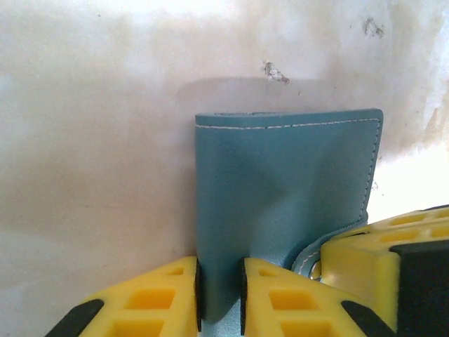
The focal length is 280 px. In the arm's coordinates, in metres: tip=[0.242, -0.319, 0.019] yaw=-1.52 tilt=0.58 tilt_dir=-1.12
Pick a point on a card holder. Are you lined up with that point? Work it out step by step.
Card holder: at (280, 203)
Going straight down, the gripper lands at: (222, 271)
Error right in the picture ≈ 0.016 m
Error up in the picture ≈ 0.025 m
Picture right, in the arm's axes = (cos(yaw), sin(yaw)) = (cos(-1.52), sin(-1.52)) = (0.051, -0.999)
Picture up, in the arm's axes = (-sin(yaw), cos(yaw)) = (0.999, 0.051)
Move = error right × picture right + error up × picture up = 0.016 × (0.051, -0.999) + 0.025 × (0.999, 0.051) = (0.026, -0.015) m
Goal = tip + move = (0.242, -0.319) + (0.026, -0.015) = (0.268, -0.334) m
Length of the move = √(0.026² + (-0.015)²) = 0.030 m
Lined up (within 0.02 m)? 0.030 ≥ 0.02, so no
